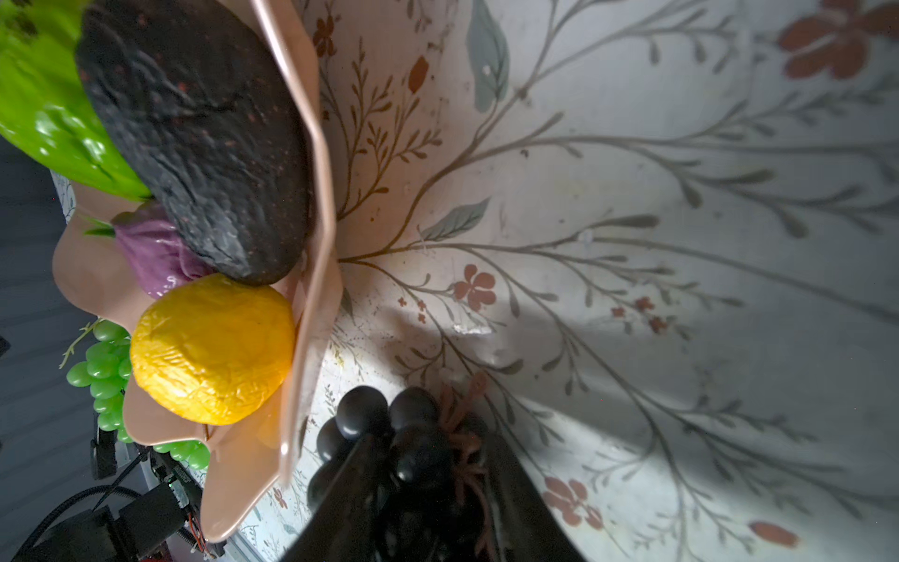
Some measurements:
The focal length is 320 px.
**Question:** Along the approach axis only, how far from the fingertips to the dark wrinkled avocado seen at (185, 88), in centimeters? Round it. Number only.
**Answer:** 4

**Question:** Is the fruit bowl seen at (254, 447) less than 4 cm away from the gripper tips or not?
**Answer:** No

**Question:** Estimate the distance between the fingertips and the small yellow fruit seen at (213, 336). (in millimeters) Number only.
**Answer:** 83

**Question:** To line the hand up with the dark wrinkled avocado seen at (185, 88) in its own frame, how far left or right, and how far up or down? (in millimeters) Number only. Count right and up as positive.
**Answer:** (-70, 92)

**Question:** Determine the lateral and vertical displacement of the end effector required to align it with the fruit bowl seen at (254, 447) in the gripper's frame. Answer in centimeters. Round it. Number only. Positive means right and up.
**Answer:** (-7, -3)

